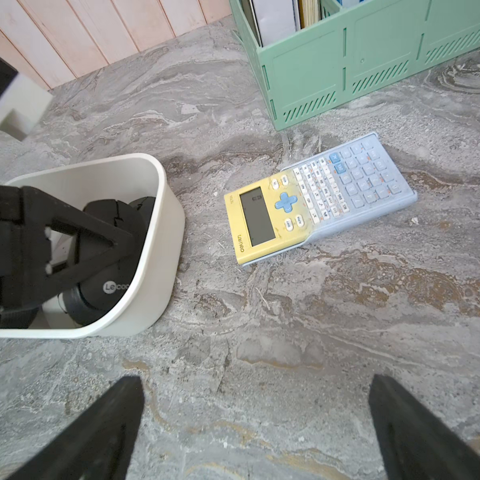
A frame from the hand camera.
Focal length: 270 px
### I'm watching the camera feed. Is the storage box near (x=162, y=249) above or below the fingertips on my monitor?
In the image, the storage box near (x=162, y=249) is above the fingertips.

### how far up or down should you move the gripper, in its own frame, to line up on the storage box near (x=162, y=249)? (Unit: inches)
Move the gripper 1.1 inches down.

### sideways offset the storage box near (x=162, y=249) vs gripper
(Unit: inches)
I'd say 3.4 inches left.

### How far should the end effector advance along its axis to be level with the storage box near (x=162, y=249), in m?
0.145 meters ahead.

